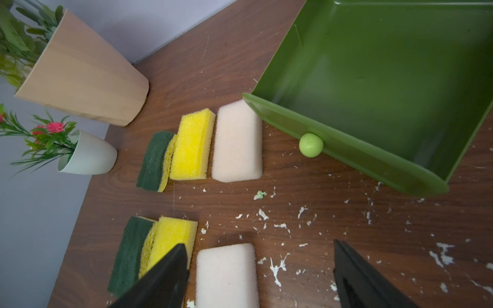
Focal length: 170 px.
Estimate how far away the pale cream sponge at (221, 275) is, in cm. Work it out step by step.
Actual size ≈ 7.6 cm
Edges: (196, 275), (256, 275)
Apparent size = 256 - 196 = 60 px
Distance = focal length × actual size / apparent size = 170 × 7.6 / 60 = 21.5 cm
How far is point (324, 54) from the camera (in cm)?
24.4
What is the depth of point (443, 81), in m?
0.175
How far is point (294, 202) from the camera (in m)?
0.216
